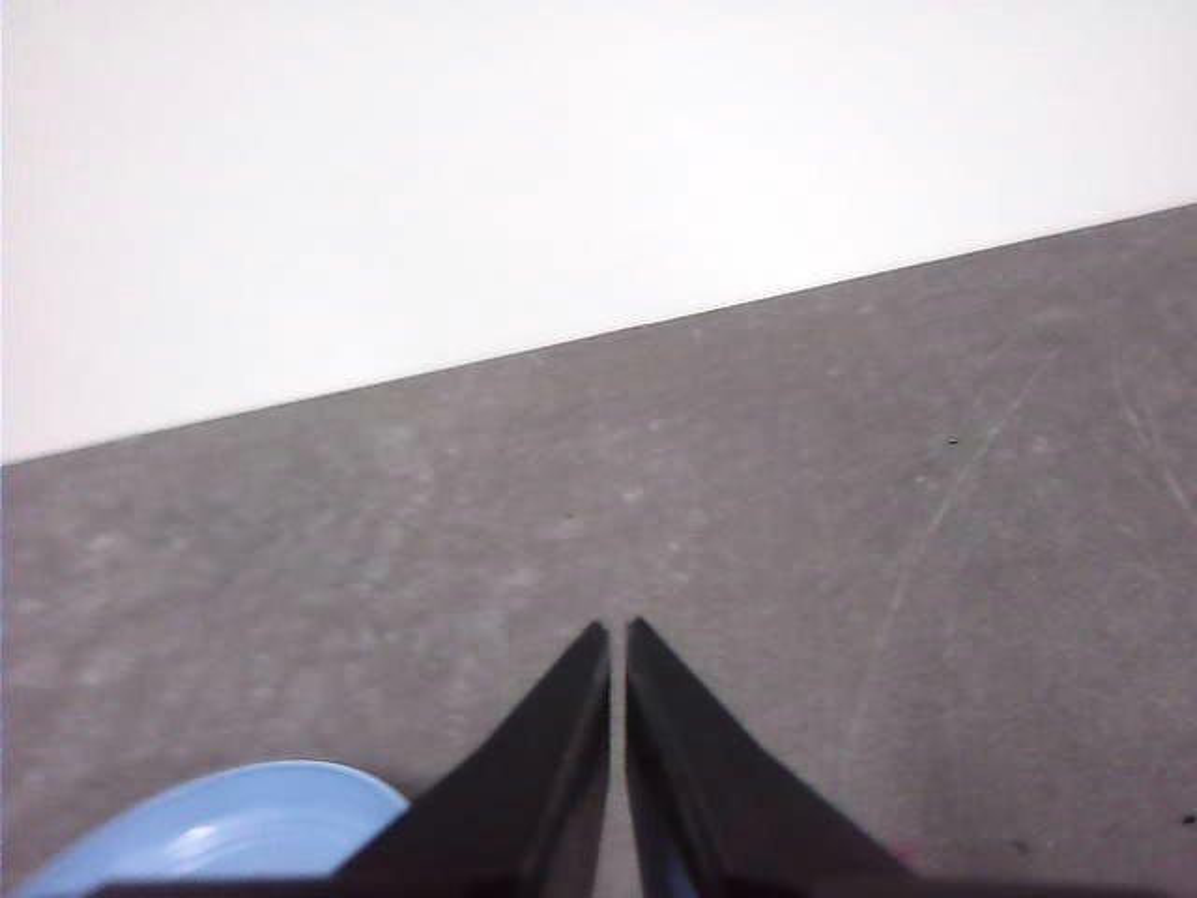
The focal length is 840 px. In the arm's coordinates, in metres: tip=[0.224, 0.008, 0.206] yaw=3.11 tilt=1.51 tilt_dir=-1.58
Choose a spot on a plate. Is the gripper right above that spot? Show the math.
Plate: pixel (227, 831)
Going straight down, the gripper lands: below the image
Offset right in the image: about -0.213 m
Offset up in the image: about 0.147 m
Image right, in the arm's axes = (cos(yaw), sin(yaw)) = (cos(3.11), sin(3.11)) = (-1.000, 0.032)
Image up, in the arm's axes = (-sin(yaw), cos(yaw)) = (-0.032, -1.000)
Move = offset right * image right + offset up * image up = -0.213 * (-1.000, 0.032) + 0.147 * (-0.032, -1.000) = (0.208, -0.154) m
New position = tip + move = (0.224, 0.008) + (0.208, -0.154) = (0.432, -0.146) m
Distance to move = sqrt(0.208^2 + (-0.154)^2) = 0.259 m
Lined up (within 0.02 m)? 0.259 >= 0.02, so no
